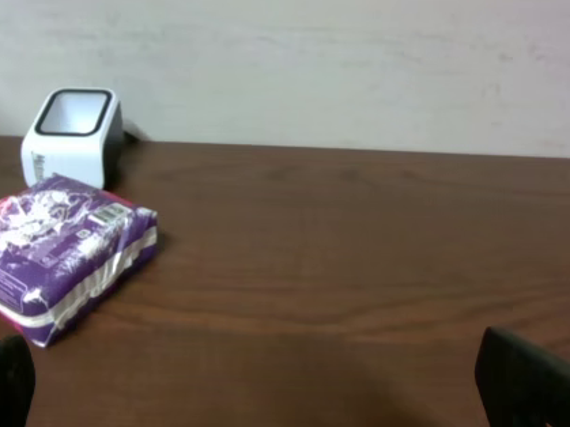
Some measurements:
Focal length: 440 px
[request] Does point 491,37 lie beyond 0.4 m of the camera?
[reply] yes
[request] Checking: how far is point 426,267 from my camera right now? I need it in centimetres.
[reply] Around 39.8 cm.
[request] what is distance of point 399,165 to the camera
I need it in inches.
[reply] It's roughly 22.8 in from the lens.
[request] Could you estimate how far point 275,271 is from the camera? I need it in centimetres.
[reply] 38.0 cm from the camera.
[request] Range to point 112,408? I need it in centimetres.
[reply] Around 25.7 cm.
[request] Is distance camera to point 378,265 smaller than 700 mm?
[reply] yes
